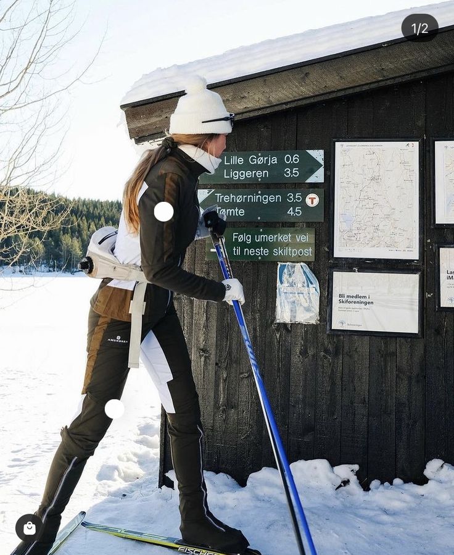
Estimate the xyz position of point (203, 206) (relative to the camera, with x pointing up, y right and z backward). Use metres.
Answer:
(0.51, -0.17, -3.40)

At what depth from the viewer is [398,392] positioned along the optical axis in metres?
3.16

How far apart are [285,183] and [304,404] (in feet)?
5.01

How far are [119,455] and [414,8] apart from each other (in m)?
3.94

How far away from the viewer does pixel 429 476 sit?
10.0ft

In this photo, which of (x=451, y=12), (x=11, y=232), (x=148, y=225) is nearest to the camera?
(x=148, y=225)

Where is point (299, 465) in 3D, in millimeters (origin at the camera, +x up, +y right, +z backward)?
(-1261, 487, -3186)

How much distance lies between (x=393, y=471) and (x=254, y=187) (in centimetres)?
213

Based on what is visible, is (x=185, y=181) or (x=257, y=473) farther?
(x=257, y=473)

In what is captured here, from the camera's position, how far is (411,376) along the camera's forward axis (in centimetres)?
315

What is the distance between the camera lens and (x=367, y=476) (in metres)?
3.15

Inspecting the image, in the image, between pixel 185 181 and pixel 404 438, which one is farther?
pixel 404 438

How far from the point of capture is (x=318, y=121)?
3.28 meters

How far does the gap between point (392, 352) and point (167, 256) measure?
185 cm

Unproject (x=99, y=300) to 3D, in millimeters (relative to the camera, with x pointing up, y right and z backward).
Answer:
(-112, -613, -2268)

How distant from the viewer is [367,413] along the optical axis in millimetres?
3186

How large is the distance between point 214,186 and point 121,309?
1.47 m

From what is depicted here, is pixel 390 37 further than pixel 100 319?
Yes

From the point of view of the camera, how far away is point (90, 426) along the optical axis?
2166 millimetres

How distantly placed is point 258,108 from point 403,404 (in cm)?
221

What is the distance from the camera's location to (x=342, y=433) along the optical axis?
10.5ft

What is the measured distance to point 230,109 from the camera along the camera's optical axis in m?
3.21

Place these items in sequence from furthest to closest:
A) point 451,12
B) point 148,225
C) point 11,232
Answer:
point 11,232
point 451,12
point 148,225
